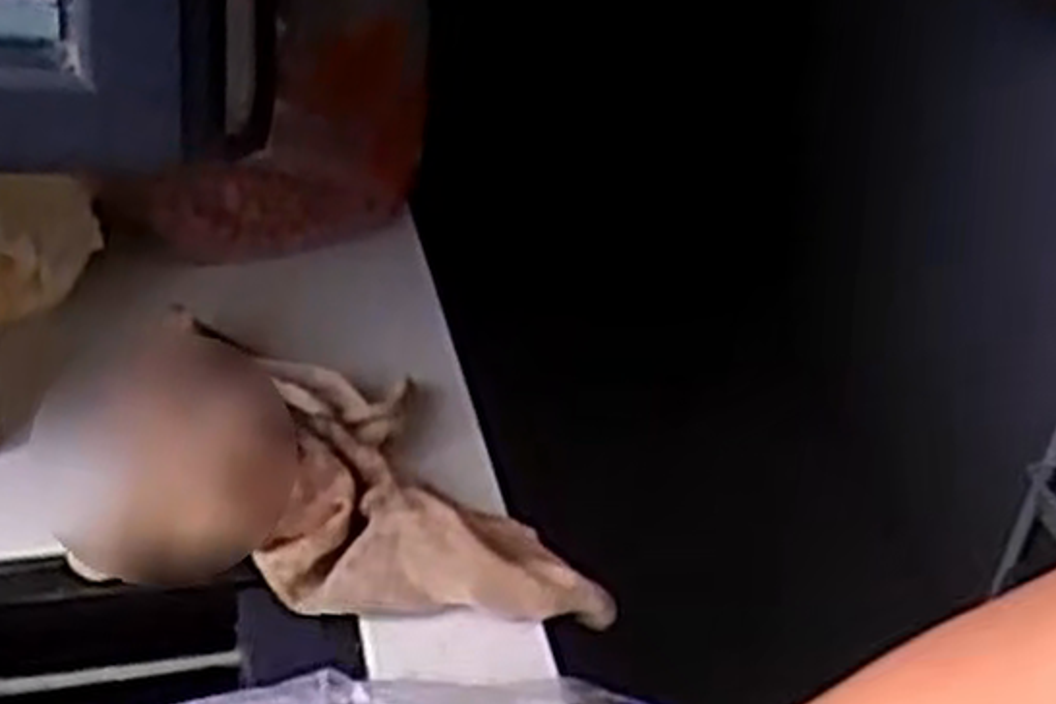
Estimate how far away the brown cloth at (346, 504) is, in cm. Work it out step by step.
Opposite edges: (76, 528), (617, 615)
Physical size ~ 23.3 cm
Size in pixels = sqrt((617 - 76)**2 + (615 - 528)**2) = 548 px
Focal length ~ 1540 px
Distance = focal length * physical size / size in pixels = 1540 * 23.3 / 548 = 65.5 cm
